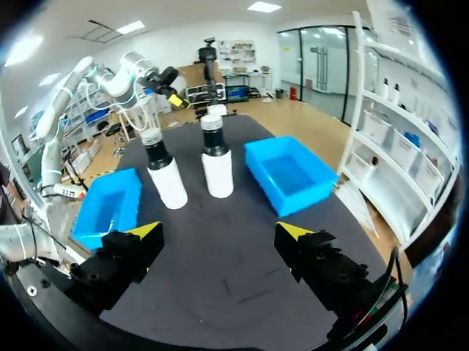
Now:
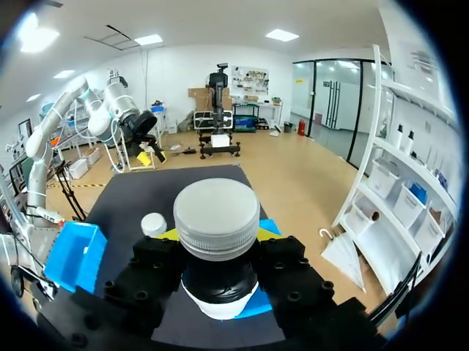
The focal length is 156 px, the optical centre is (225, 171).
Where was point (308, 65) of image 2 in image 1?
[293, 33]
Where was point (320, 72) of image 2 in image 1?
[306, 39]
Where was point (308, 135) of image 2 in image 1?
[300, 99]
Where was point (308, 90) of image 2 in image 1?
[296, 56]
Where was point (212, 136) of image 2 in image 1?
[209, 107]
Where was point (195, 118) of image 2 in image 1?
[188, 94]
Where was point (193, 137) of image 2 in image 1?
[188, 112]
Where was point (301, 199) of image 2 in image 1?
hidden
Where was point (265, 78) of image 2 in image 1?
[251, 49]
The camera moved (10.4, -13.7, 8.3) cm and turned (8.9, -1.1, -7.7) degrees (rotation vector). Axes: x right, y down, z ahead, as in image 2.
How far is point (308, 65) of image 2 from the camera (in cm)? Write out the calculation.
Match in image 1: (293, 33)
Lens distortion: too large to triangulate
Depth by eye ~ 316.4 cm
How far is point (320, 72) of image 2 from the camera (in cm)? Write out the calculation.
Match in image 1: (306, 39)
Lens distortion: too large to triangulate
Depth by eye ~ 283.0 cm
